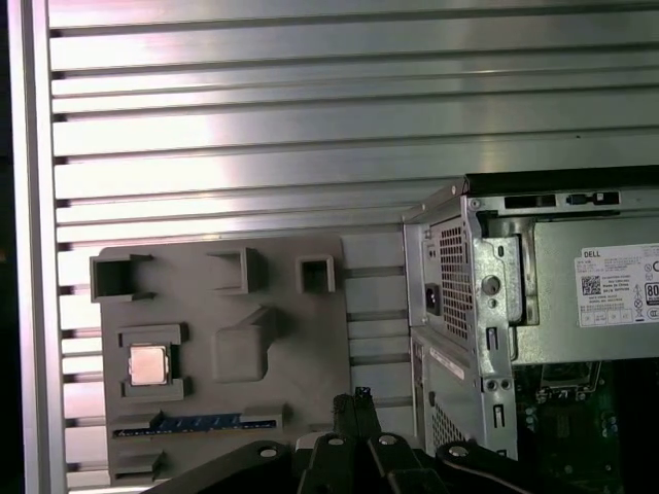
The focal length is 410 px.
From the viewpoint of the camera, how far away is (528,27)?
386 millimetres

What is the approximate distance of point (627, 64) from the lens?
1.268 feet

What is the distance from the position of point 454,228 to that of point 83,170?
33.3 cm

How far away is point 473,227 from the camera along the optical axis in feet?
0.67

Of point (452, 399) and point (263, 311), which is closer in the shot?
point (452, 399)

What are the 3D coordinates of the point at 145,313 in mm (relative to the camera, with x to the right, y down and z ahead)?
(-165, 55, 364)

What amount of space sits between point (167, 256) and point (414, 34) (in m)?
0.31

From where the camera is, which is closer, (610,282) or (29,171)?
(610,282)

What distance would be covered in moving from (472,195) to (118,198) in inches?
12.44

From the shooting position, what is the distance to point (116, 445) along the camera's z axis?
35.8 centimetres

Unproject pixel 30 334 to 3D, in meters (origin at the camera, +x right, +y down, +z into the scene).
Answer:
(-0.272, 0.076, 0.366)

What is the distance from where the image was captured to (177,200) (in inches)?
14.72

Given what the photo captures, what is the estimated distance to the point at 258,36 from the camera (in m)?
0.38

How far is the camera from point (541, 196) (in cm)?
20.8

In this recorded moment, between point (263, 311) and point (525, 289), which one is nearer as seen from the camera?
point (525, 289)

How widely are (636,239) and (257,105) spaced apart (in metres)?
0.31

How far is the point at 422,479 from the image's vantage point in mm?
89
